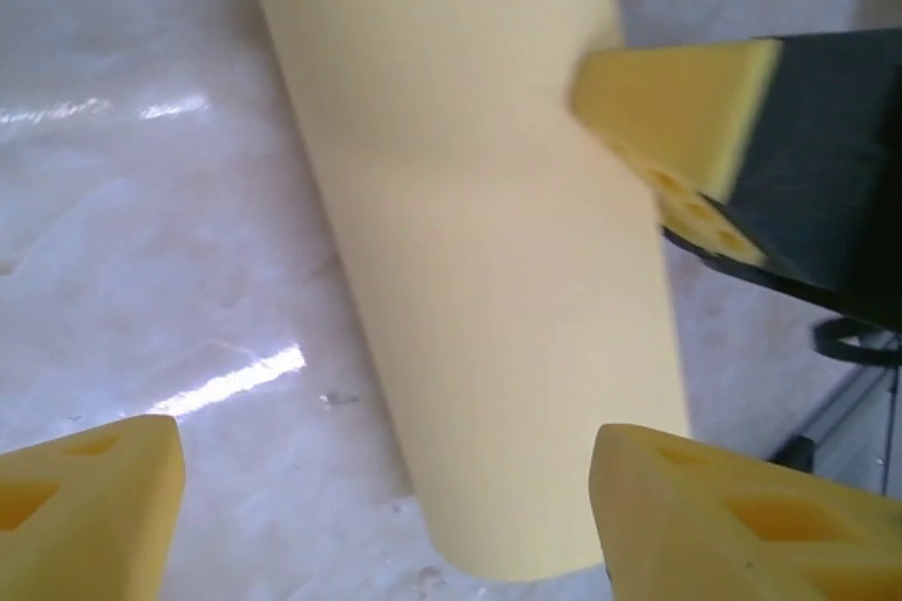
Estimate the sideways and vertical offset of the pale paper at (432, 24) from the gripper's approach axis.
Go 0.009 m right and 0.050 m up.
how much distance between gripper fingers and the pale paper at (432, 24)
0.088 m in a straight line.
